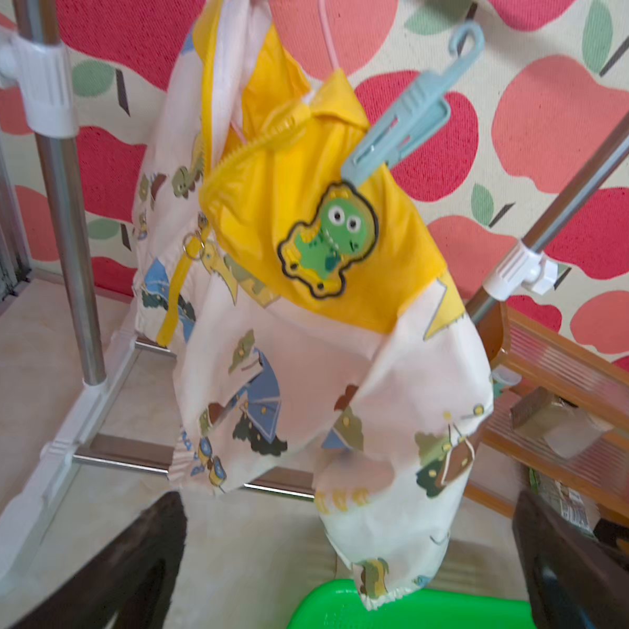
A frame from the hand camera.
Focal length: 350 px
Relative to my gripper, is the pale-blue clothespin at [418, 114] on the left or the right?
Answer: right
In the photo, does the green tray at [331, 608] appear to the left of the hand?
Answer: Yes
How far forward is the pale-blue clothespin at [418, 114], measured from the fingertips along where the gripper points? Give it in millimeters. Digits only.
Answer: 107
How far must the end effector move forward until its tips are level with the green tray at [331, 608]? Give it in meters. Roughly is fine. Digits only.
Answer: 0.13
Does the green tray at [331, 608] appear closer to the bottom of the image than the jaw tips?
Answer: Yes
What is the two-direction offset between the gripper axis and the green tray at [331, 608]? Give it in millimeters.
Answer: 20 left, then 338 down
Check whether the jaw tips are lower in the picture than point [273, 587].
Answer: No
